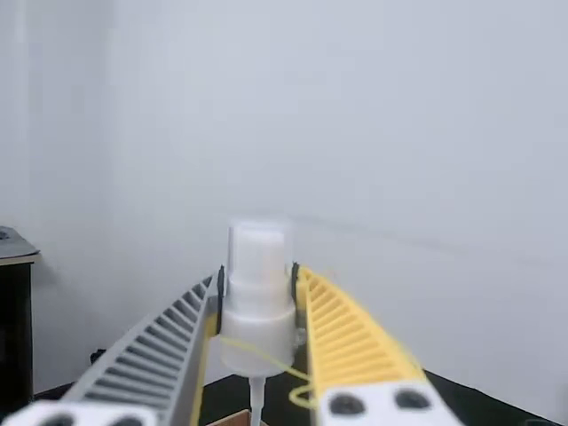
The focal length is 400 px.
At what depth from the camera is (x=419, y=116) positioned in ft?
1.545

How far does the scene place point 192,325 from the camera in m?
0.099

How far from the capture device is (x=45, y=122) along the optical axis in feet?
3.201

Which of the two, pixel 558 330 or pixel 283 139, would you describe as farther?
pixel 283 139

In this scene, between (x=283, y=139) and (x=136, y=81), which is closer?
(x=283, y=139)

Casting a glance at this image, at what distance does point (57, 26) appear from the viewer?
2.966ft

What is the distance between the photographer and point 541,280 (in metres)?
0.408

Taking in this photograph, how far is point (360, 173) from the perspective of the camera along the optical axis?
52.1cm

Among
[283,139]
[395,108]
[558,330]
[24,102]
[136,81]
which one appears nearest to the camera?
[558,330]

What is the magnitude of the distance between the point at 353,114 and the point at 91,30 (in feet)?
2.079

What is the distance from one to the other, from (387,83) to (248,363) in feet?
1.455

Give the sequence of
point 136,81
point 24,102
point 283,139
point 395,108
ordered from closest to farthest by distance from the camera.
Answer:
point 395,108 → point 283,139 → point 136,81 → point 24,102

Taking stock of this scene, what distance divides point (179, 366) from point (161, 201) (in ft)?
2.347

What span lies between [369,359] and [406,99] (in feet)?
1.464

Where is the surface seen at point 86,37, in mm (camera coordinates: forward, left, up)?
(860, 396, 363)

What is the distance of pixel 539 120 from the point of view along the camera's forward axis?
1.314 feet

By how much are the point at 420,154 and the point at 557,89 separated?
5.61 inches

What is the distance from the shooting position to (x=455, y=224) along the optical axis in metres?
0.455

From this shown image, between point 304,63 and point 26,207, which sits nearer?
point 304,63

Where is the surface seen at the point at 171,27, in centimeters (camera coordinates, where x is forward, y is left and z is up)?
(71.2, 17.8, 31.9)

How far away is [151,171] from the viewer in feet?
2.564

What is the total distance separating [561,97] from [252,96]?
39.1 cm

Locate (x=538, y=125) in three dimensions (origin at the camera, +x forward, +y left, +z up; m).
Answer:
(0.401, -0.262, 0.082)
